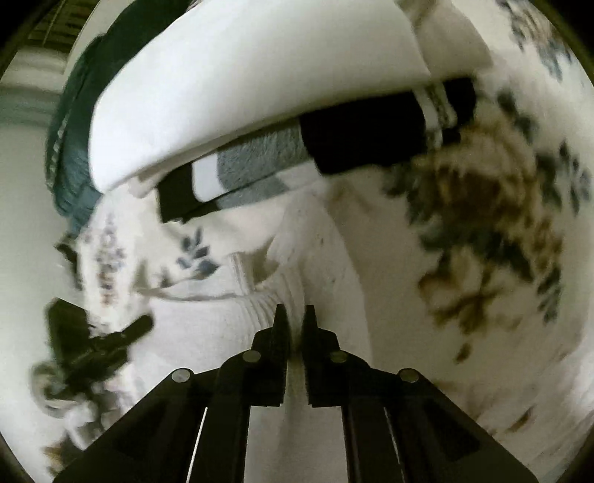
how far apart the spot at pixel 174,145 and the spot at pixel 270,200
Report lengths in metres.
0.090 m
how far apart the spot at pixel 353,301 and the spot at pixel 259,350
Report lengths in metres.
0.078 m
how far apart the spot at pixel 149,188 and the spot at pixel 270,280
Report lengths in metres.
0.156 m
What depth would a depth sensor at the camera report for the spot at pixel 174,145, in metres?
0.112 m
Range to the spot at pixel 259,350, in metres?
0.085 m
Give the depth of the spot at pixel 149,188 relative to the camera. Report lengths in metres.
0.186 m
Estimate depth: the spot at pixel 404,279. Report lengths in metres.
0.138 m
